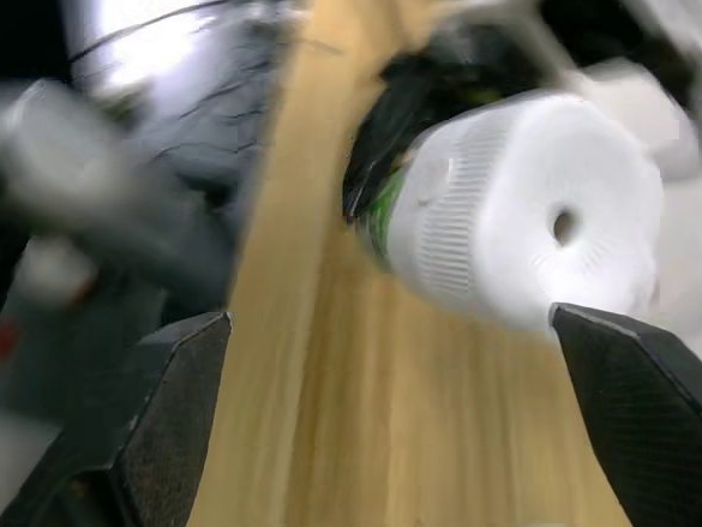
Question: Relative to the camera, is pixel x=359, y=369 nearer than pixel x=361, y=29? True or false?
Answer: True.

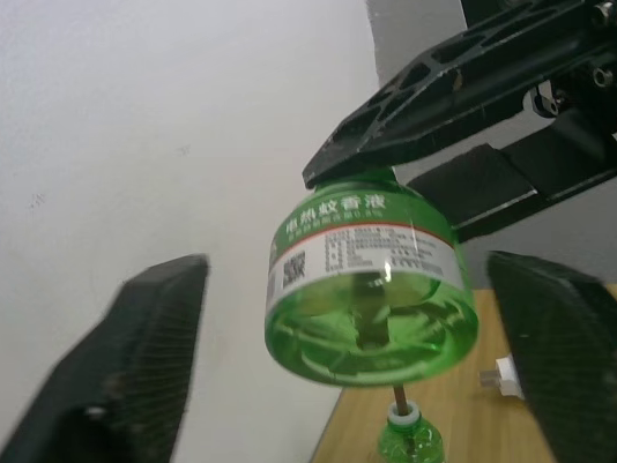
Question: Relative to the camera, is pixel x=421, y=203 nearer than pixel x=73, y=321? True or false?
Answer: True.

